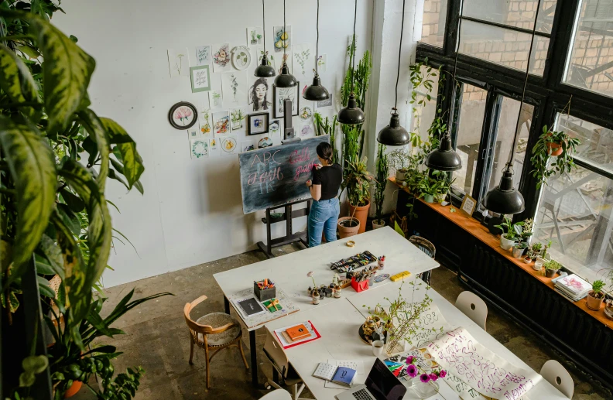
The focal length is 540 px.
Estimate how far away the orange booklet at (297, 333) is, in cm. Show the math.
Edge pixels: (287, 336), (308, 328)
Physical span ~ 18.6 cm
Apparent span = sqrt((308 - 287)**2 + (336 - 328)**2) = 22 px
Depth = focal length * physical span / apparent span = 540 * 18.6 / 22 = 456.5 cm
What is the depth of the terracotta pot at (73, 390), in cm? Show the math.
Edge pixels: (79, 380), (66, 398)
Physical span ~ 11.0 cm
Apparent span = sqrt((79 - 66)**2 + (398 - 380)**2) = 22 px
Depth = focal length * physical span / apparent span = 540 * 11.0 / 22 = 270.0 cm
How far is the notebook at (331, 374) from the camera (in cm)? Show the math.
Edge pixels: (314, 369), (353, 378)
Physical span ~ 30.7 cm
Apparent span = sqrt((353 - 314)**2 + (378 - 369)**2) = 40 px
Depth = focal length * physical span / apparent span = 540 * 30.7 / 40 = 414.4 cm
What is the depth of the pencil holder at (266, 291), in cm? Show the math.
Edge pixels: (265, 278), (265, 300)
Physical span ~ 20.0 cm
Apparent span = 300 - 278 = 22 px
Depth = focal length * physical span / apparent span = 540 * 20.0 / 22 = 490.9 cm
